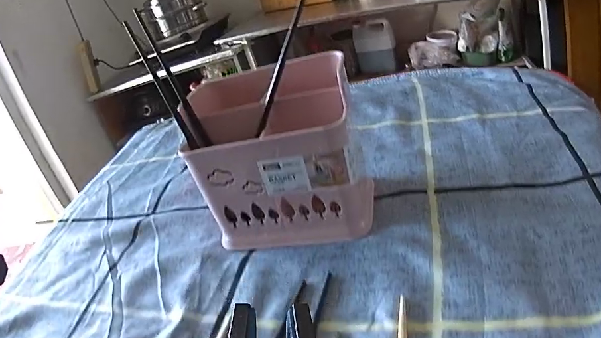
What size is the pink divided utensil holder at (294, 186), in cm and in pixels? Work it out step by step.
True span ≈ 17.2 cm
Edges: (253, 70), (294, 245)
Apparent span = √((294 − 253)² + (245 − 70)²) = 180 px
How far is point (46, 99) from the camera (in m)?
1.39
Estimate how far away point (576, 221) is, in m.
0.26
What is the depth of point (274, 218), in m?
0.37
